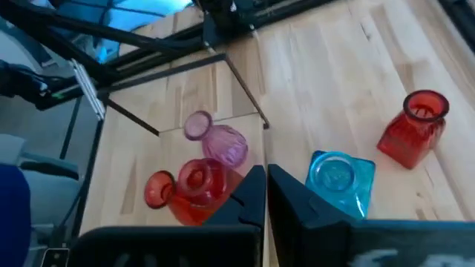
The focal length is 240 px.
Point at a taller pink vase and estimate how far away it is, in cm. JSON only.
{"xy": [223, 142], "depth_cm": 30.2}
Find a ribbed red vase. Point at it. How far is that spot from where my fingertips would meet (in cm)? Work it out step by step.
Where the fingertips would meet: pixel (265, 174), depth: about 10.9 cm
Ribbed red vase: pixel (413, 132), depth: about 26.1 cm
Ahead = object depth - fingertip depth = 26.1 - 10.9 = 15.2 cm
Right of the fingertips: about 17.6 cm
Down from the fingertips: about -2.0 cm
Total distance = sqrt(ahead^2 + right^2 + down^2) = sqrt(15.2^2 + 17.6^2 + (-2.0)^2) = 23.3 cm
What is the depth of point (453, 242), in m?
0.035
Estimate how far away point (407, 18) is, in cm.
39.9
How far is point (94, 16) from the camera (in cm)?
60.6
